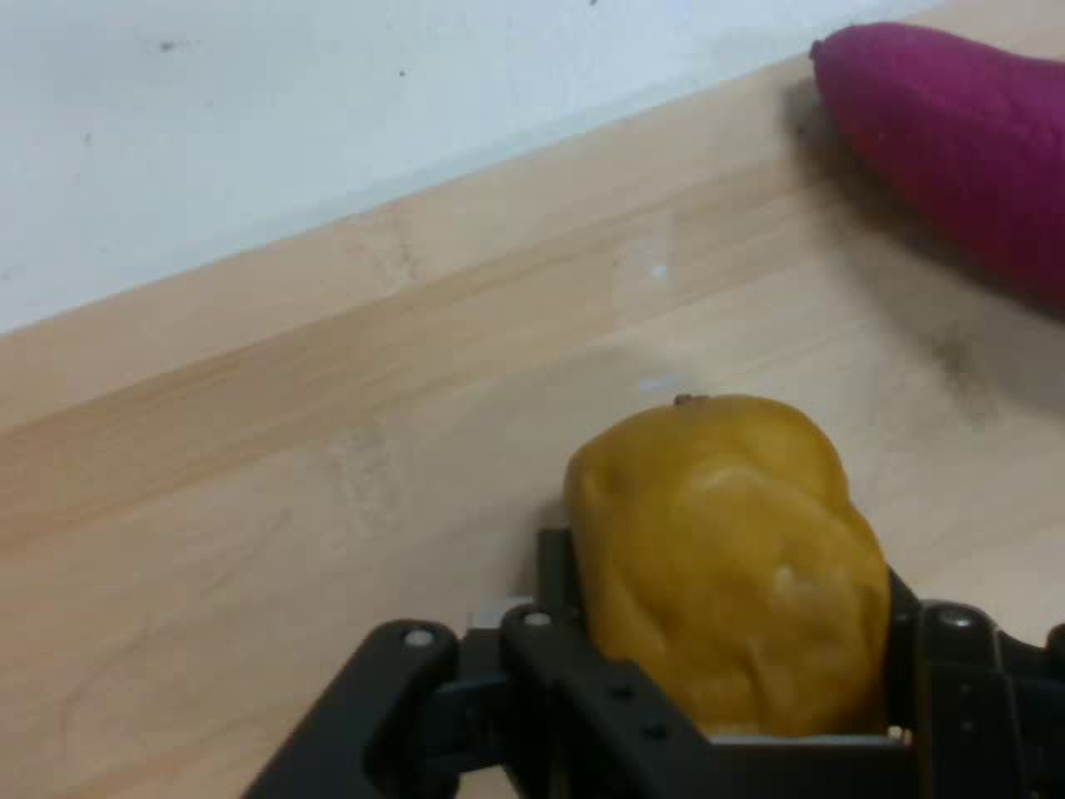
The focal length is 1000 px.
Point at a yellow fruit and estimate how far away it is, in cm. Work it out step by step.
Pixel: (734, 570)
Edges: (579, 565), (886, 565)
Size in pixels = 886 - 579 = 307 px
True size ≈ 4.3 cm
Distance from the camera = focal length · true size / size in pixels = 1000 · 4.3 / 307 = 14.0 cm
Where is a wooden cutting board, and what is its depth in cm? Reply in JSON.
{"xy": [302, 441], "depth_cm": 21.5}
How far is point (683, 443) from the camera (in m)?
0.151
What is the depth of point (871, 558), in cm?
14.2
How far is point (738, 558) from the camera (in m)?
0.138
